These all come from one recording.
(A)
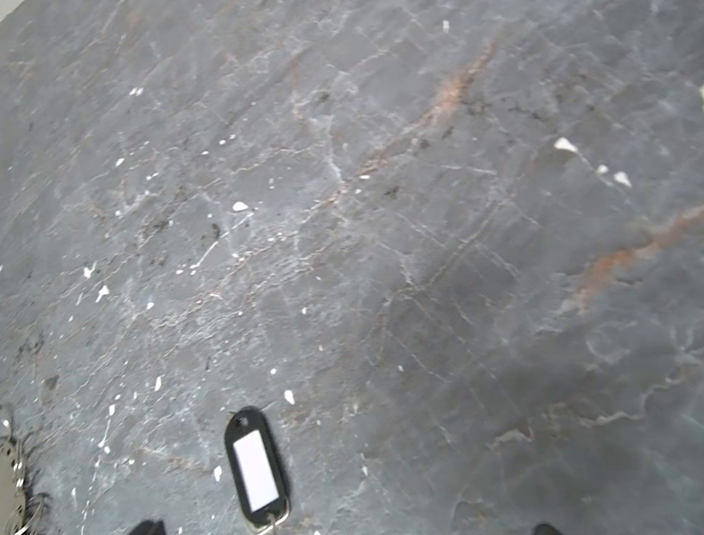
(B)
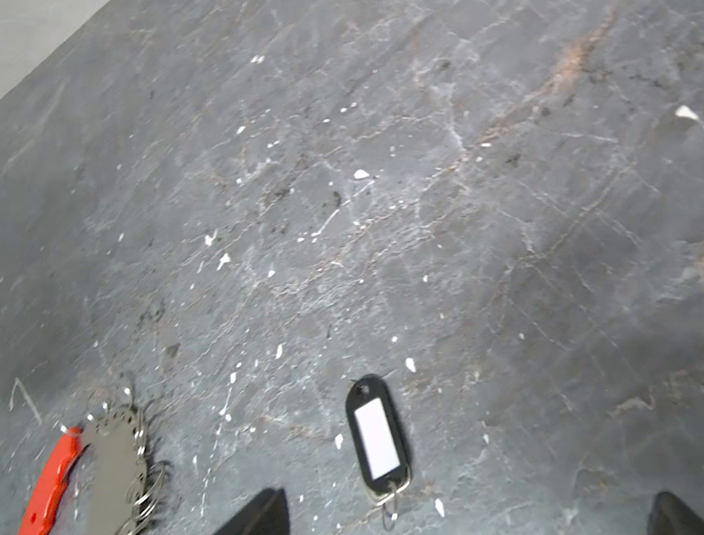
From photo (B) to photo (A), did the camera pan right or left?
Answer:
Right.
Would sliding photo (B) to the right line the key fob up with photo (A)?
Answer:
No.
